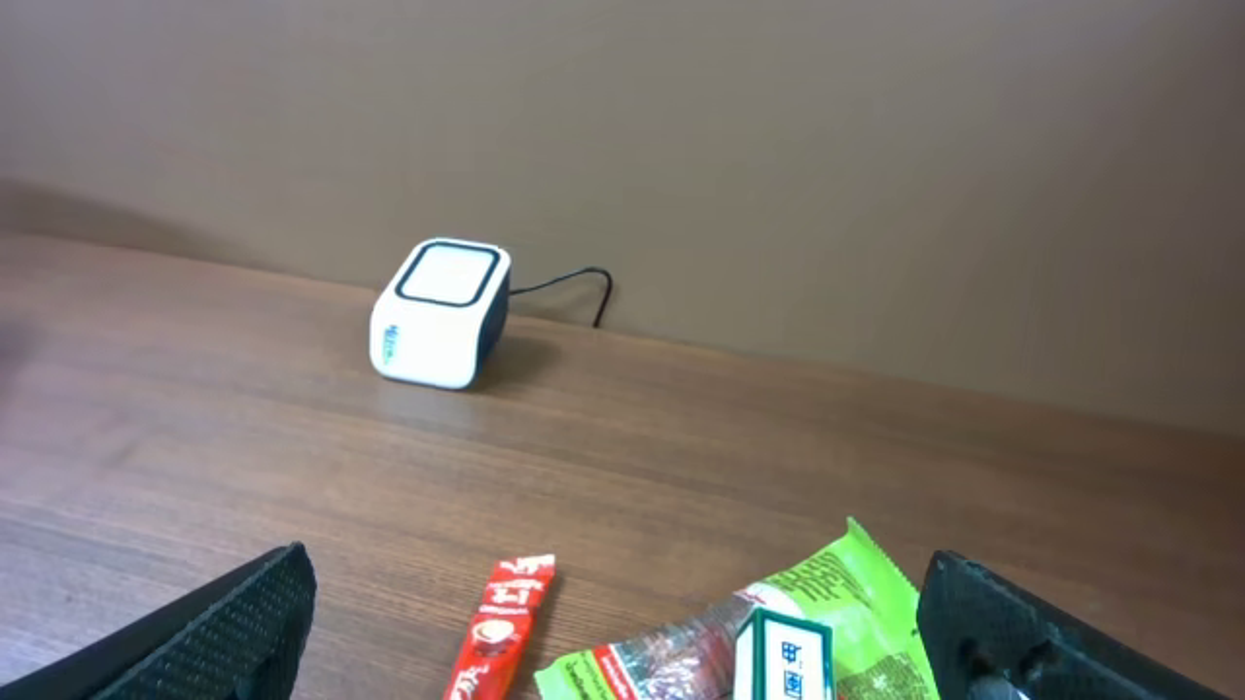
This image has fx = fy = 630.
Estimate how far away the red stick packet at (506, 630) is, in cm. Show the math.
Actual span ≈ 3.0 cm
Edges: (472, 616), (528, 639)
Apparent span = √((528 - 472)² + (639 - 616)²) = 61 px
Depth = focal length × actual span / apparent span = 630 × 3.0 / 61 = 31.0 cm
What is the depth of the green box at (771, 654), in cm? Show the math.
Actual span ≈ 3.5 cm
Edges: (736, 654), (831, 654)
Apparent span = 831 - 736 = 95 px
Depth = focal length × actual span / apparent span = 630 × 3.5 / 95 = 23.2 cm
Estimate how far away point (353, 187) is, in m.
0.64
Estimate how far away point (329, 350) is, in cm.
54.3
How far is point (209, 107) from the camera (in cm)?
63.5
